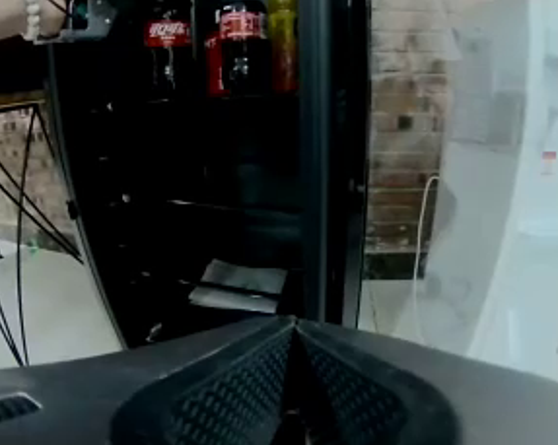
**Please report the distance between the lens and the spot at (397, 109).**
Approximately 91.6 centimeters.

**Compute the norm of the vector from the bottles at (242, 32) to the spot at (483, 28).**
The distance is about 55.4 centimeters.

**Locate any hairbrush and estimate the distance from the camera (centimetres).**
This photo doesn't show any hairbrush.

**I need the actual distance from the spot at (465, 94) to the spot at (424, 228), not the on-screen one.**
Close to 57.1 centimeters.

